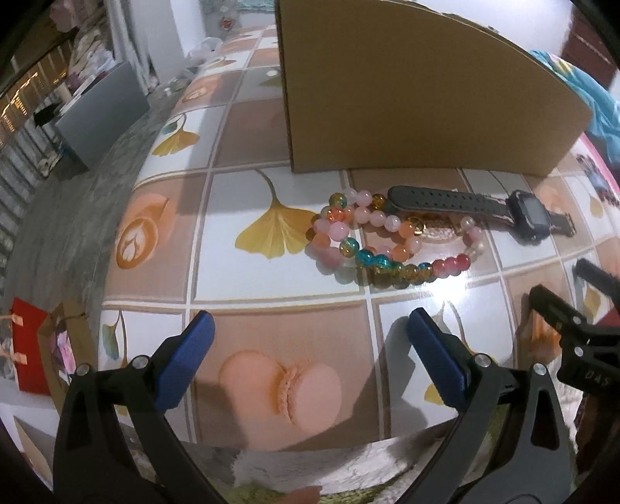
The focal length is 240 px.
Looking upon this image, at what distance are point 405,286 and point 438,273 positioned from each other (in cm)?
2.0

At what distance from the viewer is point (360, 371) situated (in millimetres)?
101

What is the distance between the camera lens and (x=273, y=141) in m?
0.168

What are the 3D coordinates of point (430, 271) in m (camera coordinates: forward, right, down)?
(0.117, 0.064, 0.013)

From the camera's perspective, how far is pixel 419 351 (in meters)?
0.091

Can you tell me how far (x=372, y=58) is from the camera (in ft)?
0.263

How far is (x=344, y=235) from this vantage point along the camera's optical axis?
12.0cm

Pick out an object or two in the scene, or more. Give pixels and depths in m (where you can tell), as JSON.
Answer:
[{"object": "small gold charm", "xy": [419, 229], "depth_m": 0.135}, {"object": "table", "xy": [163, 240], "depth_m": 0.129}, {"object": "bead bracelets", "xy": [391, 244]}]

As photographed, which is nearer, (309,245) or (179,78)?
(309,245)

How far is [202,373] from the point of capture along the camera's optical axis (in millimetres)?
98

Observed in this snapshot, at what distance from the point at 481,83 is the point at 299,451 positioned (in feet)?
0.701

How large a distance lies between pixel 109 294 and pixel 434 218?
0.219 metres

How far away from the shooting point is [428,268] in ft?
0.383

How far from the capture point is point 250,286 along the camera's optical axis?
0.119 meters

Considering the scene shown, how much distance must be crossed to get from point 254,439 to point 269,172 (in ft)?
0.521

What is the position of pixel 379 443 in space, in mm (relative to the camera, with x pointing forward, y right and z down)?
(84, 34, 97)

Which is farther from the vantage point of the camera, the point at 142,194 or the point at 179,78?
the point at 179,78

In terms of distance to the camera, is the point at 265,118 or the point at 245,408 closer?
the point at 245,408
